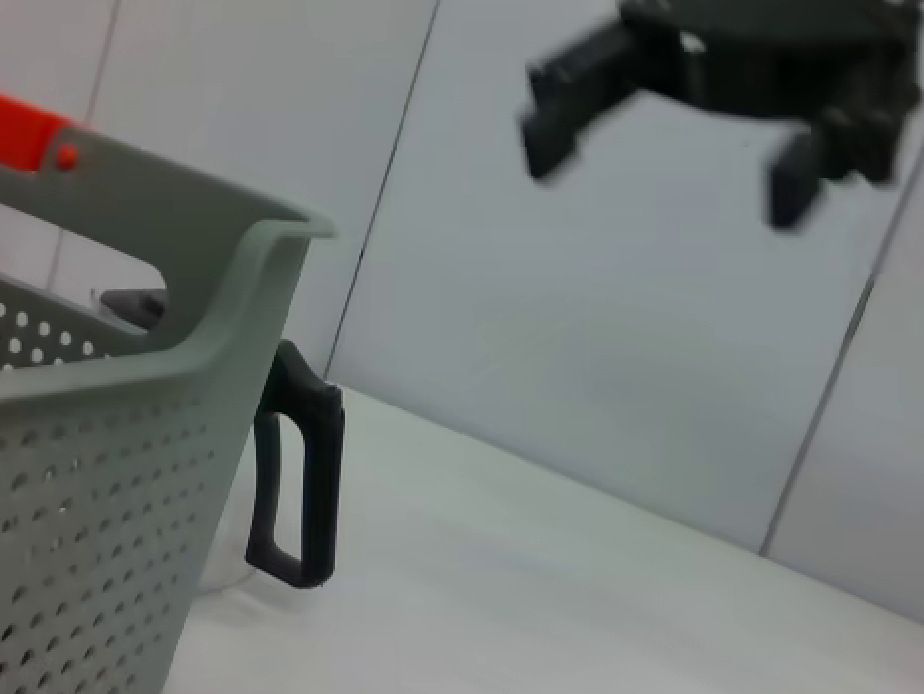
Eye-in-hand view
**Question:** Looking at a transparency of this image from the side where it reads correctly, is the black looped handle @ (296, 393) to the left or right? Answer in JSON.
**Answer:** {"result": "left"}

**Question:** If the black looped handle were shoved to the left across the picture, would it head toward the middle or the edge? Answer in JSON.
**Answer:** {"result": "the edge"}

